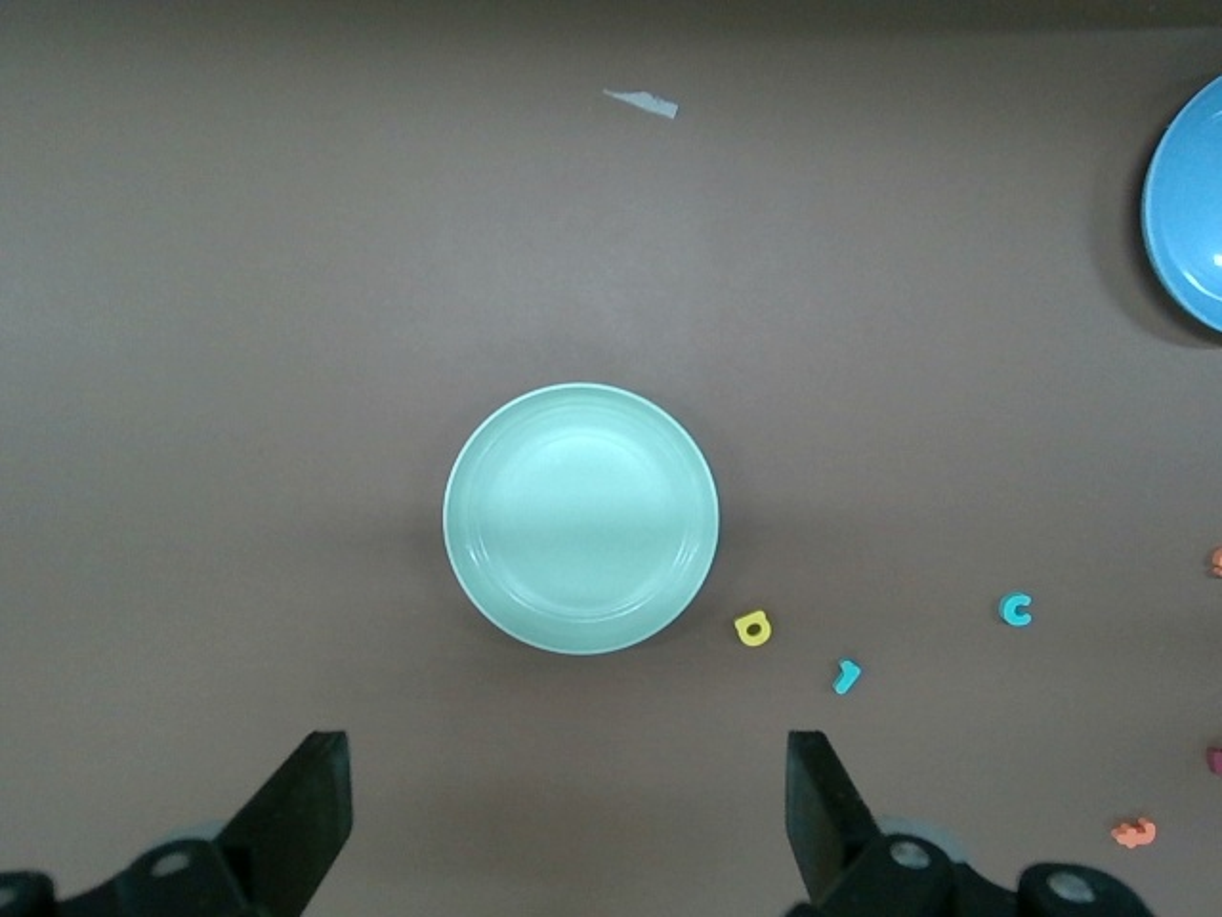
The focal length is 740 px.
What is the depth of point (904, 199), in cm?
53.4
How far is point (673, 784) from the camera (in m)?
0.580
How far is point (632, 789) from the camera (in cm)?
58.0
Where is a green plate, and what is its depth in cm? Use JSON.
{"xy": [579, 491], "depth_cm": 55.2}
